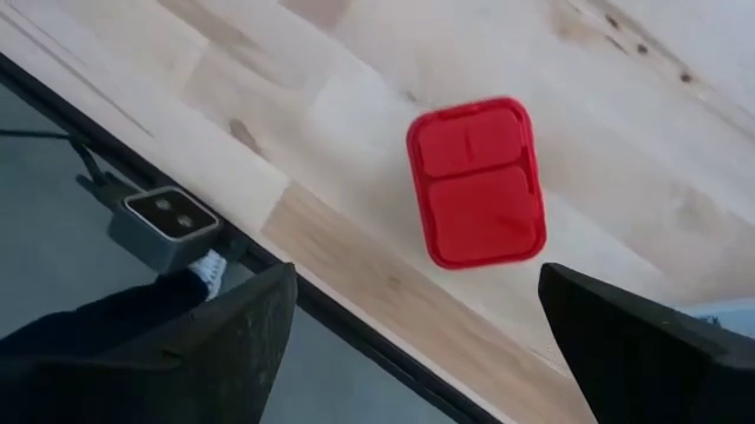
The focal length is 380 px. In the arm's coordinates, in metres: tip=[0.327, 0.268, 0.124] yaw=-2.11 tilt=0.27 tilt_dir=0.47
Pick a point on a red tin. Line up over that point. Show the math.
Red tin: at (474, 183)
Going straight down, the gripper lands at: (439, 234)
Gap right in the image ≈ 0.013 m
Gap up in the image ≈ 0.021 m
Image right, in the arm's axes = (cos(yaw), sin(yaw)) = (cos(-2.11), sin(-2.11)) = (-0.513, -0.858)
Image up, in the arm's axes = (-sin(yaw), cos(yaw)) = (0.858, -0.513)
Move = gap right × image right + gap up × image up = 0.013 × (-0.513, -0.858) + 0.021 × (0.858, -0.513) = (0.011, -0.022) m
Target = tip + move = (0.327, 0.268) + (0.011, -0.022) = (0.338, 0.246) m
Length of the move = √(0.011² + (-0.022)²) = 0.025 m
Lined up already (within 0.02 m)? 0.025 ≥ 0.02, so no
